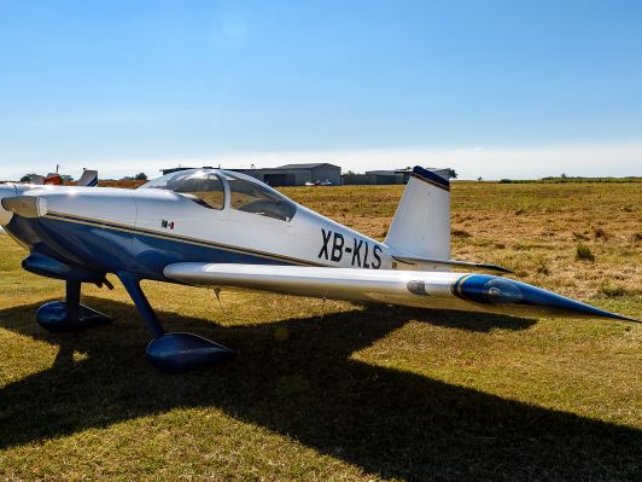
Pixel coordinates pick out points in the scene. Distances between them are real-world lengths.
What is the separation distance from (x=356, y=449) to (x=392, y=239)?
514 cm

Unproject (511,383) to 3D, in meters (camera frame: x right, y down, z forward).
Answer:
(1.89, 1.42, 5.47)

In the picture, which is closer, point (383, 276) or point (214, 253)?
point (383, 276)

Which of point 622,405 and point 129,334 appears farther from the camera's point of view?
point 129,334

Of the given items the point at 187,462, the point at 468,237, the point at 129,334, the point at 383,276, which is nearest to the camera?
the point at 187,462

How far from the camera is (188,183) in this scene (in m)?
6.63

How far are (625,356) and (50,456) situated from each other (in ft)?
19.6

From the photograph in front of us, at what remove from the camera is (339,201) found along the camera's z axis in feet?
142

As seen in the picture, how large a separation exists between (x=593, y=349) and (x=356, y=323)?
3.06m

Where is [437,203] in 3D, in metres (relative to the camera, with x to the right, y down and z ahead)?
(1.88, -0.60, 8.81)

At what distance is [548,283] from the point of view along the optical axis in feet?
33.9

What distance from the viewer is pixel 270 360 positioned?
6.19m

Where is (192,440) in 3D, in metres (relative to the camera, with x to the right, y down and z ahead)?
(-1.00, 1.55, 4.18)

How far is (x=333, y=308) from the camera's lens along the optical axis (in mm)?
8827

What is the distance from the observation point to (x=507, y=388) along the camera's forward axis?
5327 mm

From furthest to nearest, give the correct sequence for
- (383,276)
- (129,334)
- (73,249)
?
(129,334) → (73,249) → (383,276)

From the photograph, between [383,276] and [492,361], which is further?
[492,361]

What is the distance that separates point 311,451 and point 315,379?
5.02 feet

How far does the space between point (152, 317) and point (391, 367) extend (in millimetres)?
2696

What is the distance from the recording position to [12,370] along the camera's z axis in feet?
18.7

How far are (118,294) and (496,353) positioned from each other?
672 cm

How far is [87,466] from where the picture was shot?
3.80 metres

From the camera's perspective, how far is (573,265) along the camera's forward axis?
12145 mm
